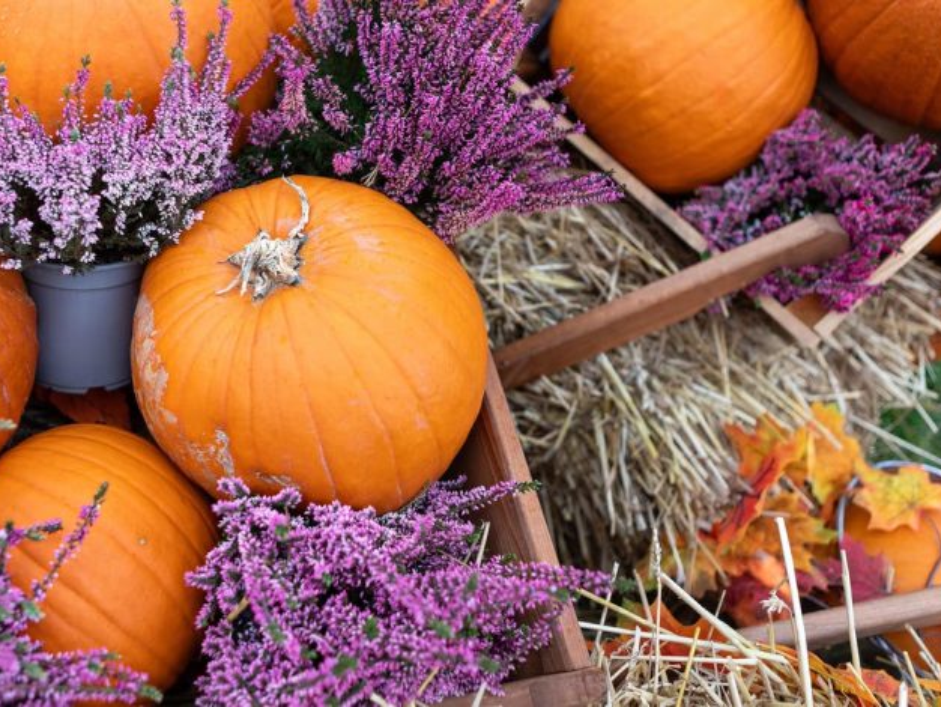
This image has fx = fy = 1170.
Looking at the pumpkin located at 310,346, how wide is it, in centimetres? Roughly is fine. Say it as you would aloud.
Twenty-eight centimetres
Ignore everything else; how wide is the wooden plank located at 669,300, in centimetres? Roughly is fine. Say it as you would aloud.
Five centimetres
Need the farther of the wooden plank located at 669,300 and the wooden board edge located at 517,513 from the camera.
The wooden plank
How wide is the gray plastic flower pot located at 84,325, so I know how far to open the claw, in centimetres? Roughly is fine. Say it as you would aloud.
Ten centimetres
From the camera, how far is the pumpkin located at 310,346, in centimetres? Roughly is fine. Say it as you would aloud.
Ninety centimetres
